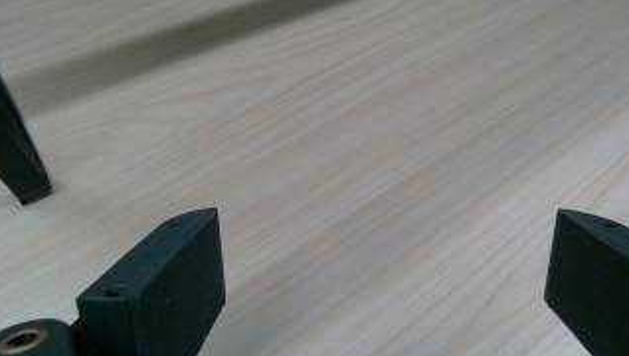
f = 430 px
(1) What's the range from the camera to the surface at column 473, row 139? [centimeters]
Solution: about 19.4 cm
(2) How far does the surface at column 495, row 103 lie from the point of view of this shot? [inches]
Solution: about 8.3 in
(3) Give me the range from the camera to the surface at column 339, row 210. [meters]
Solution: about 0.169 m
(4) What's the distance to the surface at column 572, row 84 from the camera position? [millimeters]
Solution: about 221 mm
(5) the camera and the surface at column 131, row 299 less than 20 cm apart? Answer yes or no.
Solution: yes
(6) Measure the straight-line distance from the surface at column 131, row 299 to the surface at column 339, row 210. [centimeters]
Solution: about 10.9 cm
